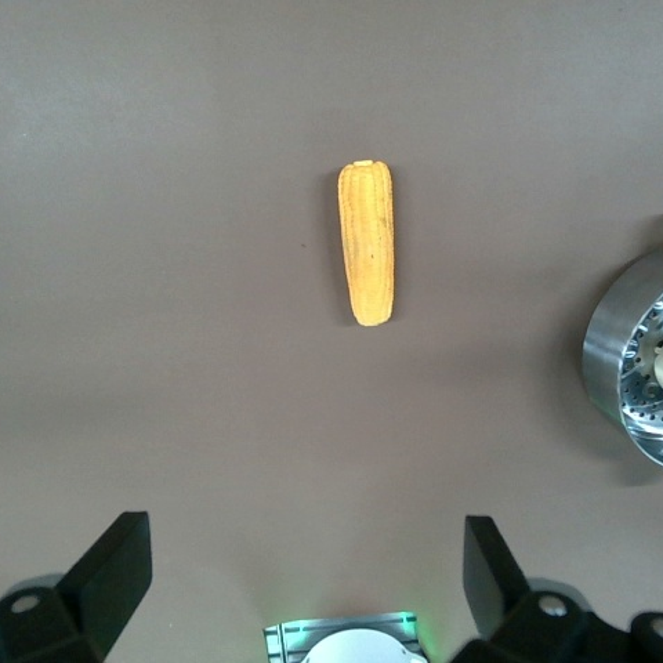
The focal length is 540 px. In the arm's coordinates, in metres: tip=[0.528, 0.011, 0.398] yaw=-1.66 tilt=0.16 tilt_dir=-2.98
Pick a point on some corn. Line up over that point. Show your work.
Corn: pixel (363, 180)
Going straight down, the gripper lands at: (316, 286)
Error right in the image ~ 0.045 m
Error up in the image ~ 0.104 m
Image right, in the arm's axes = (cos(yaw), sin(yaw)) = (cos(-1.66), sin(-1.66)) = (-0.089, -0.996)
Image up, in the arm's axes = (-sin(yaw), cos(yaw)) = (0.996, -0.089)
Move = error right * image right + error up * image up = 0.045 * (-0.089, -0.996) + 0.104 * (0.996, -0.089) = (0.100, -0.054) m
Goal = tip + move = (0.528, 0.011) + (0.100, -0.054) = (0.628, -0.043) m
Distance to move = sqrt(0.100**2 + (-0.054)**2) = 0.114 m
Already lined up (within 0.02 m)? 0.114 >= 0.02, so no
